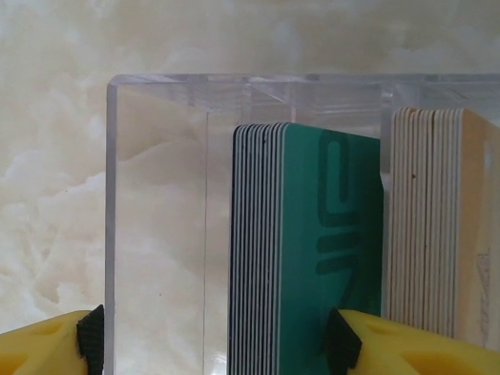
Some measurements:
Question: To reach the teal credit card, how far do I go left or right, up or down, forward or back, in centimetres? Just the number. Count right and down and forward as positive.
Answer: (2.1, -3.3, 0.6)

